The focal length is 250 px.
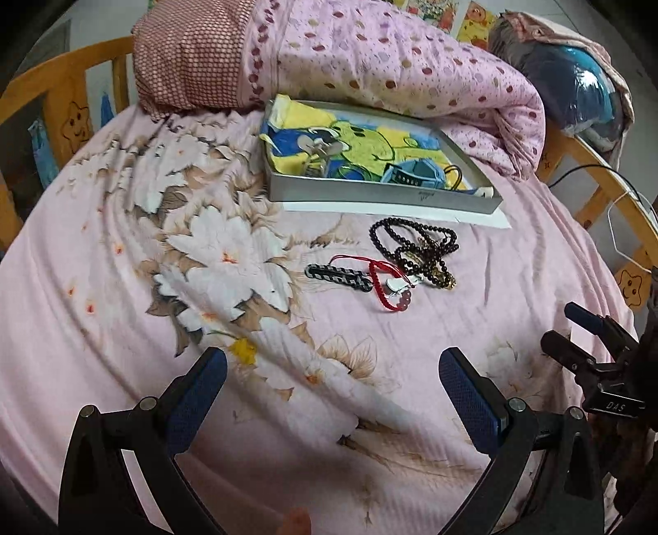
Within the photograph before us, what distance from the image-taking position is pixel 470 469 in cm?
12.4

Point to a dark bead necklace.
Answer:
[415,247]

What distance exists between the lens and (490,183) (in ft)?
1.113

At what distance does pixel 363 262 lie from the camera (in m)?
0.222

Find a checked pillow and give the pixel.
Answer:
(189, 58)

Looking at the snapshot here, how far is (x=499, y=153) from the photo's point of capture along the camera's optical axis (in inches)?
17.35

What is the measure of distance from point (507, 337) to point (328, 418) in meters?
0.197

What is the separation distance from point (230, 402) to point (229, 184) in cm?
20.8

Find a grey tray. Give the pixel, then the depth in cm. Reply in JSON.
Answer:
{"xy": [383, 196], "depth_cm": 27.5}

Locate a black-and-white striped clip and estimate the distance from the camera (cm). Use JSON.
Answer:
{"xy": [337, 278], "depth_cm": 20.5}

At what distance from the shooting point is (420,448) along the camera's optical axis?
5.25 inches

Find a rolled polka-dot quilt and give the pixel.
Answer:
(391, 62)

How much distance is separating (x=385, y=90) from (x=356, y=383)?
44.6 centimetres

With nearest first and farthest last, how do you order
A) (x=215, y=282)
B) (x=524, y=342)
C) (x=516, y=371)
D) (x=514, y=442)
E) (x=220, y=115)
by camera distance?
(x=514, y=442) < (x=215, y=282) < (x=516, y=371) < (x=524, y=342) < (x=220, y=115)

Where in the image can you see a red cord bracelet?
(385, 284)

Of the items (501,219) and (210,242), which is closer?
(210,242)

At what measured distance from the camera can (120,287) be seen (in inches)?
5.83

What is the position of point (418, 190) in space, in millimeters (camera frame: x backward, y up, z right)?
(-271, 102, 103)

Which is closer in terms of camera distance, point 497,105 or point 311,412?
point 311,412

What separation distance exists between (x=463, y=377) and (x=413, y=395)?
91 mm

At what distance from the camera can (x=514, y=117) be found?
36.7cm

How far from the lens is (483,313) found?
0.220 metres

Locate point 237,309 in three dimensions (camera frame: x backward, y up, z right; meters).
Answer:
(-0.149, -0.020, -0.058)
